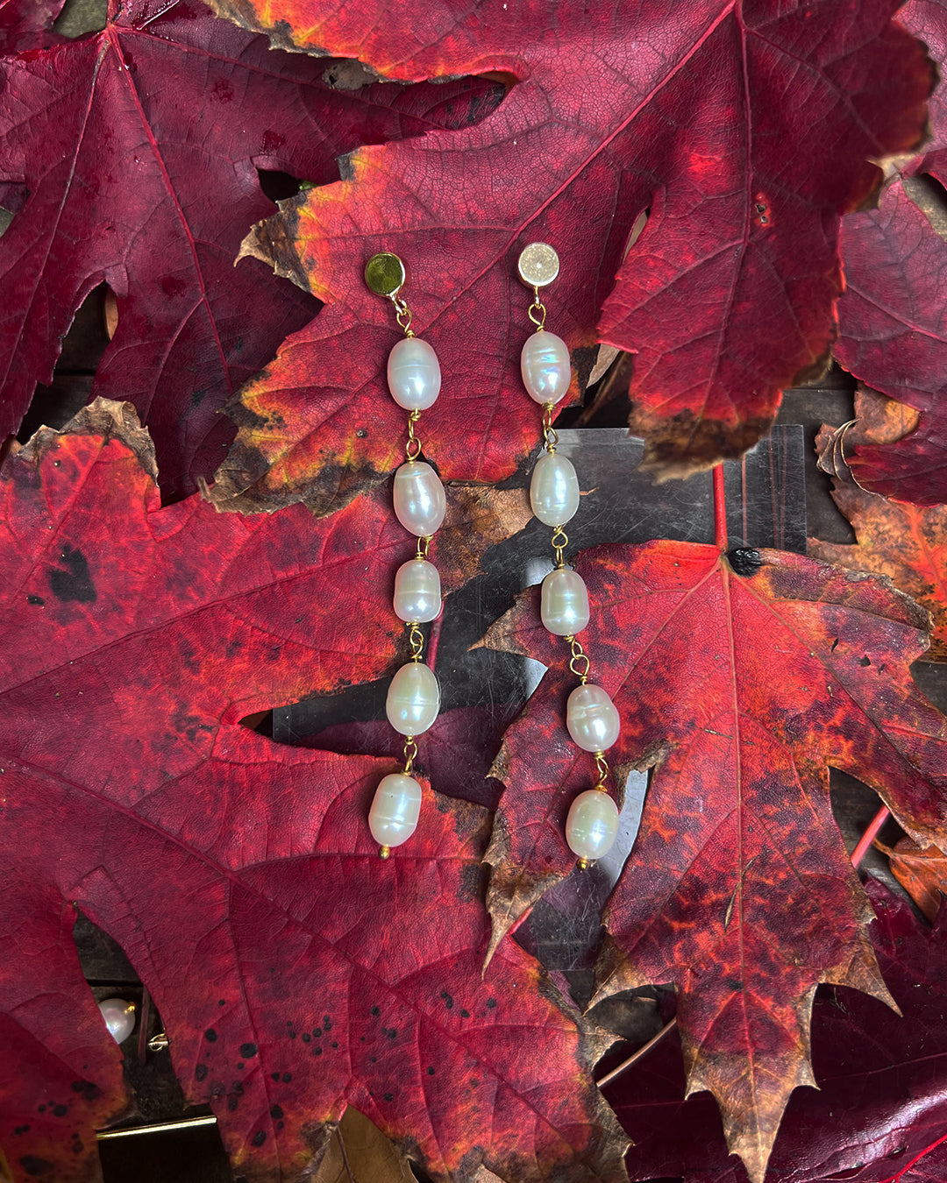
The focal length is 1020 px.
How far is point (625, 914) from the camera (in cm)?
12.4
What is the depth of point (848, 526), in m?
0.14
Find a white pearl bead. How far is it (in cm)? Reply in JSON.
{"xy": [554, 490], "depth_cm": 12.7}
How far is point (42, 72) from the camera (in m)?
0.12
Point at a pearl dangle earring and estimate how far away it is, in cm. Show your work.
Pixel: (565, 578)
Endpoints: (531, 243), (598, 858)
Span in the image = √((598 − 531)² + (858 − 243)²) = 619 px
True span ≈ 7.5 cm
Depth = focal length × true span / span in the image = 1020 × 7.5 / 619 = 12.4 cm
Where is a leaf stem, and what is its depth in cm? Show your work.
Pixel: (720, 509)
Endpoints: (717, 463), (721, 549)
Span in the image = √((721 − 717)² + (549 − 463)²) = 86 px
True span ≈ 1.1 cm
Depth = focal length × true span / span in the image = 1020 × 1.1 / 86 = 13.0 cm
